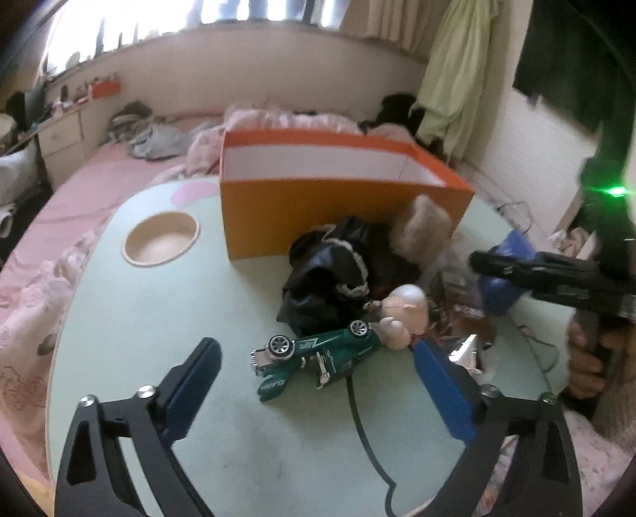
The real-world distance between point [509, 169] and the green toy race car at [318, 353] is approximately 104.9 centimetres.
In this image, the depth of the pale green table at [158, 318] is roughly 13.1 centimetres.
The 3D distance between the open orange box at [318, 207] and the furry plush toy at [421, 226] comes to 7.0 centimetres.
The green toy race car at [318, 353] has a depth from the camera of 11.0 centimetres.
Measured from the camera, the open orange box at [318, 207] is 16.3 centimetres away.
Looking at the furry plush toy at [421, 226] and point [466, 168], what sits nearer the lens is the furry plush toy at [421, 226].
Between point [401, 306] and point [265, 393], the one that lies farther from the camera is point [401, 306].
Along the optical axis, point [430, 220] is offset behind point [355, 363] by 3.2 centimetres.
